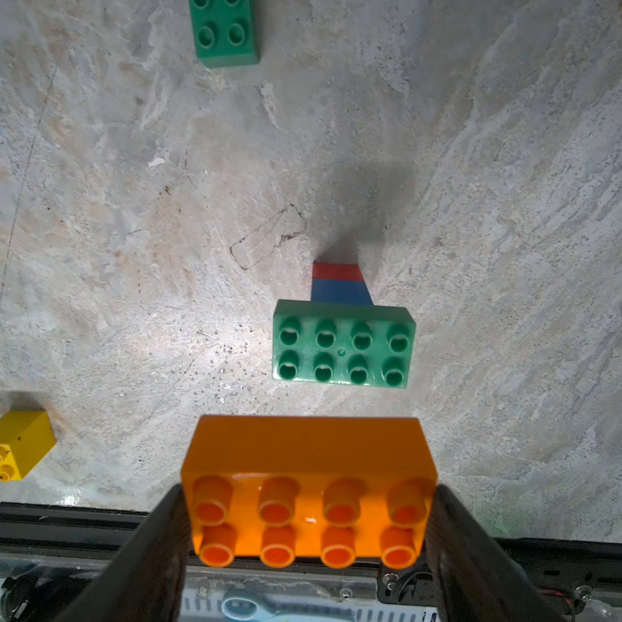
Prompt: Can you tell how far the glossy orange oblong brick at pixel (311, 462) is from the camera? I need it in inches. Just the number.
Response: 3.4

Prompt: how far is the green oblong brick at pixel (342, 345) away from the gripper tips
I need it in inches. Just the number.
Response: 2.9

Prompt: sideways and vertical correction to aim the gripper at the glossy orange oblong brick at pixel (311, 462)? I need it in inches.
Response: 0.0 right and 0.7 up

